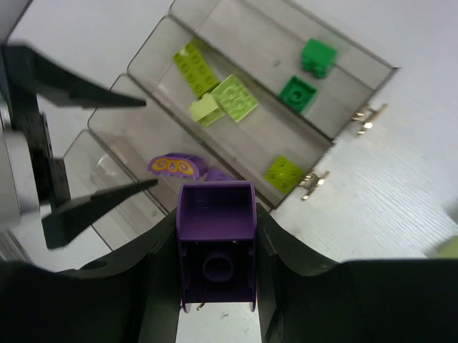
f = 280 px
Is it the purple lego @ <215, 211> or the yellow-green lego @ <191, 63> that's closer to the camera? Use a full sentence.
Of the yellow-green lego @ <191, 63> and the purple lego @ <215, 211>, the one nearer the lens is the purple lego.

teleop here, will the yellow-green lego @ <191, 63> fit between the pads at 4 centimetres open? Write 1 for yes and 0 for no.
1

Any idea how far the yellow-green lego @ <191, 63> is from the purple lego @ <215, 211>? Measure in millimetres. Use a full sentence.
The distance from the yellow-green lego @ <191, 63> to the purple lego @ <215, 211> is 250 millimetres.

